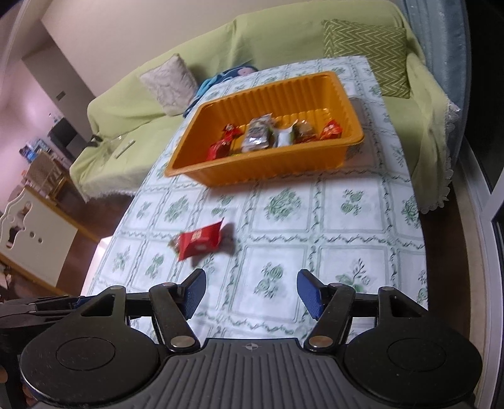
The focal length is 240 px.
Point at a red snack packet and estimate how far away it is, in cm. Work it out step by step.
Pixel: (203, 240)
Endpoints: (194, 230), (202, 253)
Apparent span = sqrt((202 - 194)**2 + (253 - 230)**2) = 24 px
Real span ~ 3.0 cm
Depth = focal length * real span / apparent span = 240 * 3.0 / 24 = 30.0 cm
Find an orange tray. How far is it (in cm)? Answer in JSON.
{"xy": [317, 98], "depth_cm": 37.7}
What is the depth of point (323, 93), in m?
0.37
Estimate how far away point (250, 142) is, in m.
0.37
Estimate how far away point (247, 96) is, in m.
0.40
